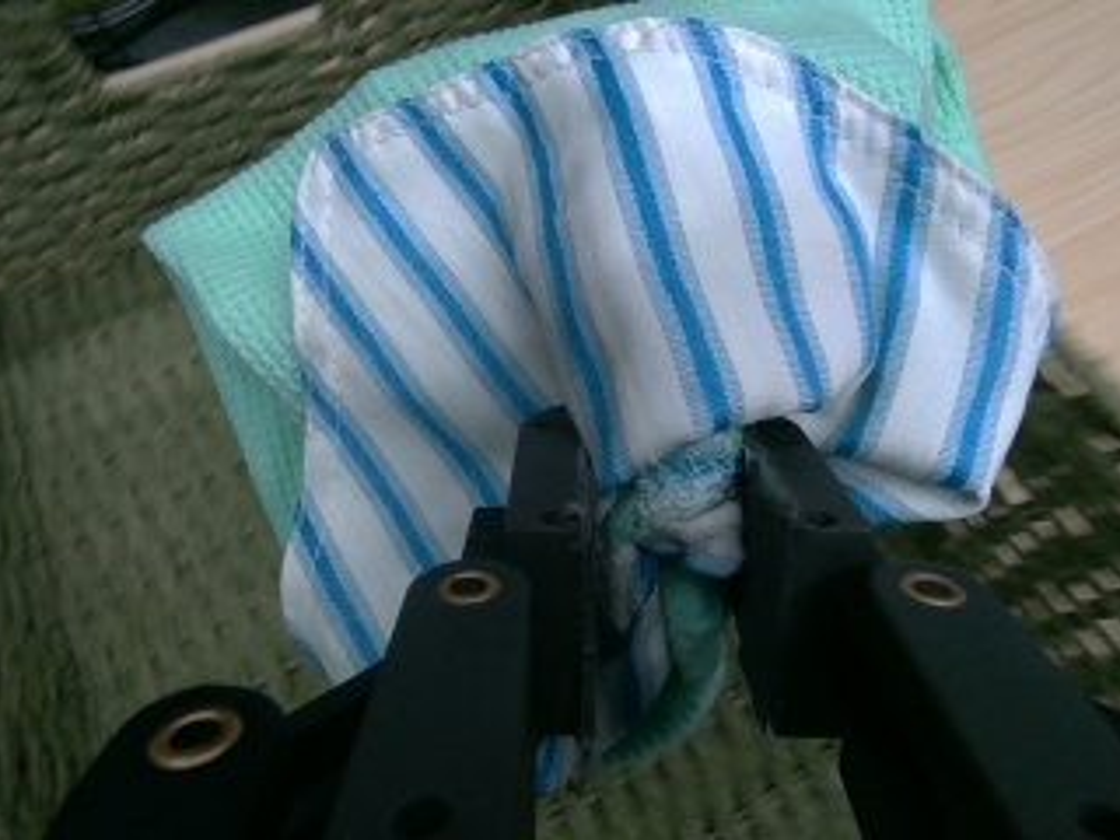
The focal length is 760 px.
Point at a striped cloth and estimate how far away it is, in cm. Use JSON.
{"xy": [635, 232], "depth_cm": 8.9}
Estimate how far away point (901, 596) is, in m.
0.069
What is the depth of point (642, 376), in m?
0.089
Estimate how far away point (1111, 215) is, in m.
0.325
